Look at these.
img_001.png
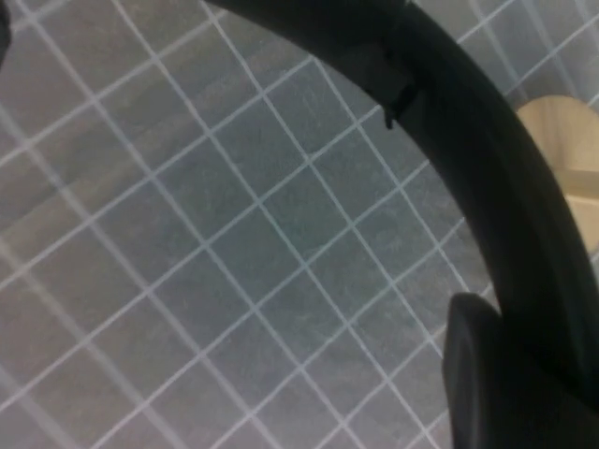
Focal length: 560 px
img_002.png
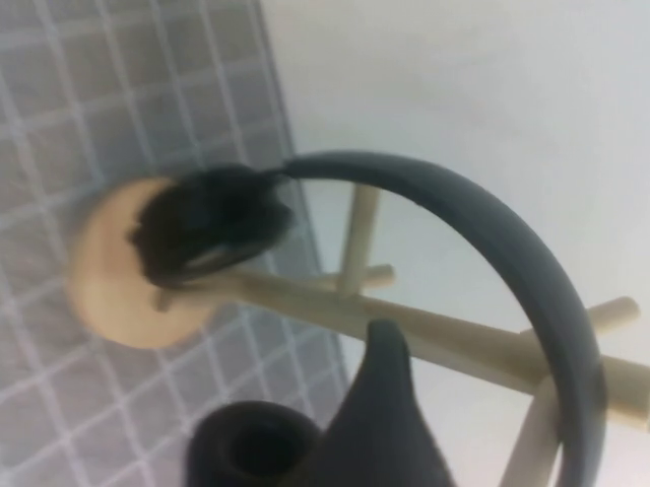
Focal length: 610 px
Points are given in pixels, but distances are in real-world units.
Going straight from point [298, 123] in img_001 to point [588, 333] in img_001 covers 21 centimetres.
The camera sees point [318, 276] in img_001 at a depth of 29 centimetres.
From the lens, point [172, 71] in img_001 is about 26 centimetres away.
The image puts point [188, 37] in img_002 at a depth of 41 centimetres.
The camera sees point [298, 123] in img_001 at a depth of 28 centimetres.
